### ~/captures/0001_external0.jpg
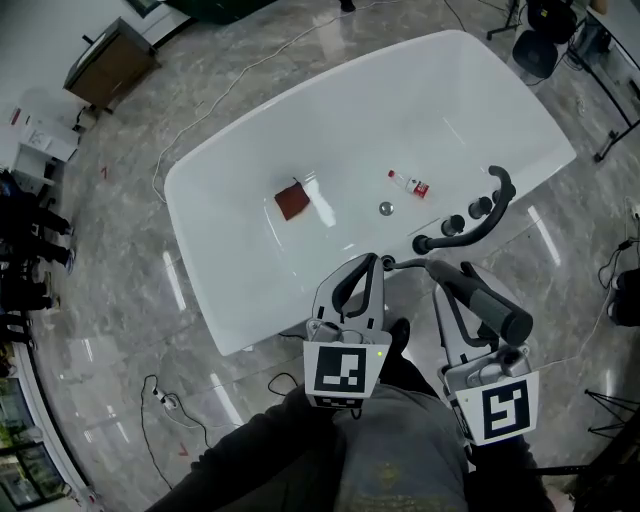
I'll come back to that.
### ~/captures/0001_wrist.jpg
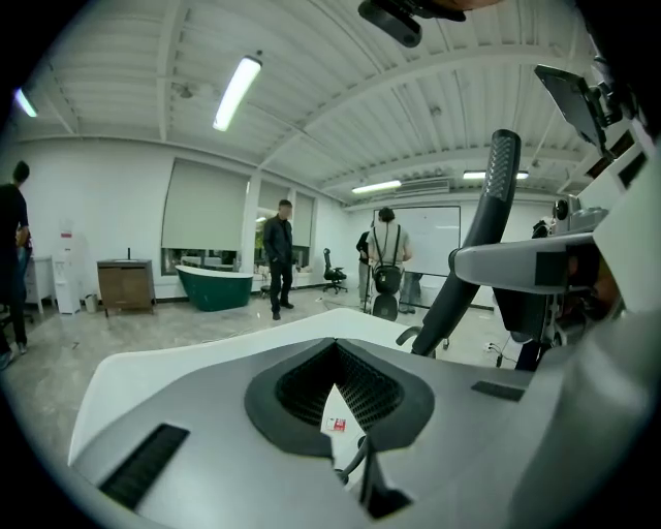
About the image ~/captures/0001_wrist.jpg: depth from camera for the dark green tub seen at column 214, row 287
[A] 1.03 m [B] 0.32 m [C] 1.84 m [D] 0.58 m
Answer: C
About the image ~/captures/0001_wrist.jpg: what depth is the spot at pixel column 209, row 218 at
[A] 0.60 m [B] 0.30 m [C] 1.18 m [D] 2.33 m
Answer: D
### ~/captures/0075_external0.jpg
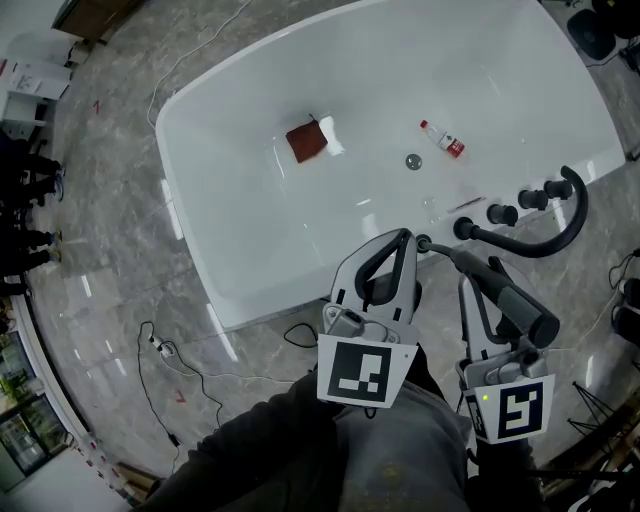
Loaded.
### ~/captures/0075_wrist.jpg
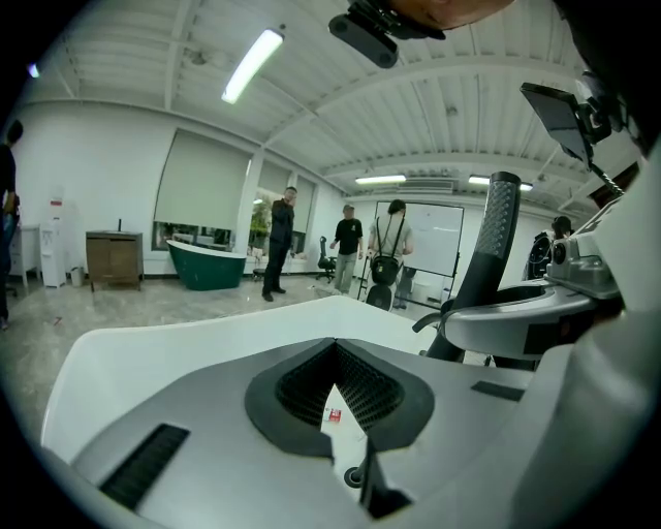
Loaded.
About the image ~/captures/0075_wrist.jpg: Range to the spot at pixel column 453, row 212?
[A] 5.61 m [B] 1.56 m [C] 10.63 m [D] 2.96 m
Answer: B
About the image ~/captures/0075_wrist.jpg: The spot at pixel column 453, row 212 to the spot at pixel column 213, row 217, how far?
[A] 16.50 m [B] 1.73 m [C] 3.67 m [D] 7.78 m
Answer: C
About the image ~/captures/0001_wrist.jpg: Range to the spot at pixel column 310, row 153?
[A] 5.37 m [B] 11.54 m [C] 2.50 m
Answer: C
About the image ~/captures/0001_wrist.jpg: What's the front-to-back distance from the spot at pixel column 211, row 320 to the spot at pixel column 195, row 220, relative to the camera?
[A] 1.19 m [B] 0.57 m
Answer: B
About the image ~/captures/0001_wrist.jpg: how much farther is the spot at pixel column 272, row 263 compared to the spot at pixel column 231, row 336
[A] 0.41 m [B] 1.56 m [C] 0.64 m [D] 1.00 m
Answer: C
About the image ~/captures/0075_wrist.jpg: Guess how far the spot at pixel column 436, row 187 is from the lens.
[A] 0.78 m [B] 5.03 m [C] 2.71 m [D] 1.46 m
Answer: C
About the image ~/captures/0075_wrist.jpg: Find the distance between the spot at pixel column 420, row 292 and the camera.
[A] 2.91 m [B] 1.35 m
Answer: A
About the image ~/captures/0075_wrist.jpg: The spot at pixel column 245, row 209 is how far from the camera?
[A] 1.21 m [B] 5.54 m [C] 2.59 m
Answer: C
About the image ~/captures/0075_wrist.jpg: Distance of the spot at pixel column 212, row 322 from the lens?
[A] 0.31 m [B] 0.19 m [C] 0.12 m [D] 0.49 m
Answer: D
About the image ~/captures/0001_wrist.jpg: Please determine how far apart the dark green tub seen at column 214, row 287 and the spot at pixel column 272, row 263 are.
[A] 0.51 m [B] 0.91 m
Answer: B
